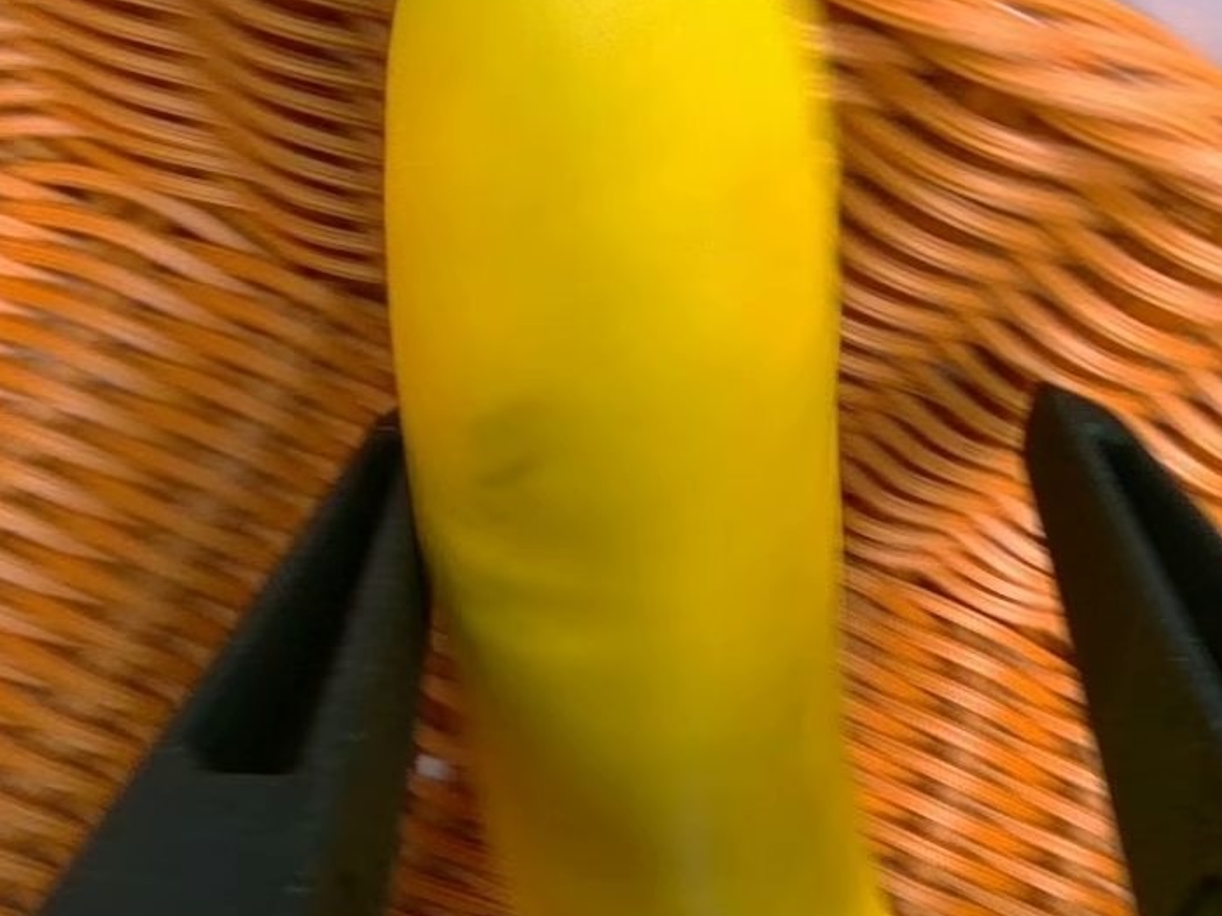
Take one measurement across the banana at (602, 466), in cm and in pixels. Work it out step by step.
Real span ≈ 3.9 cm
Edges: (412, 492), (836, 436)
Span in pixels = √((836 - 412)² + (492 - 436)²) = 428 px
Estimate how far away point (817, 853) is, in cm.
11.6
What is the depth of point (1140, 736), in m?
0.098
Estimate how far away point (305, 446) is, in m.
0.161
